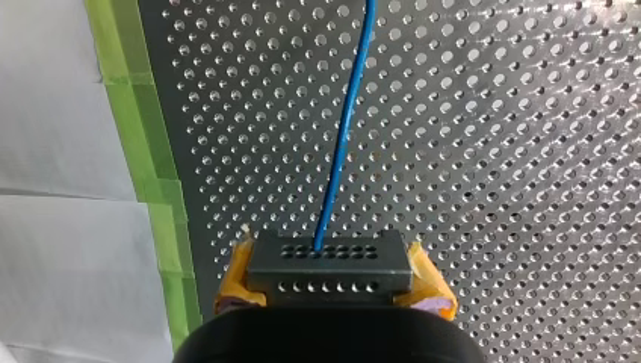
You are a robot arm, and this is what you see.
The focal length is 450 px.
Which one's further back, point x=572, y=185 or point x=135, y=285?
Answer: Point x=135, y=285
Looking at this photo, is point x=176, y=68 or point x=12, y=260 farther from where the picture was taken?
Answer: Point x=12, y=260
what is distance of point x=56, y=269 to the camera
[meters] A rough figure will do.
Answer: 0.54m
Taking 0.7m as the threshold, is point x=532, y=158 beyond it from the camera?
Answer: Nope
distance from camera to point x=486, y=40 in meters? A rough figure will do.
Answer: 0.35m
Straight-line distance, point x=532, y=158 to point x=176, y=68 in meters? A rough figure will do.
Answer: 0.31m
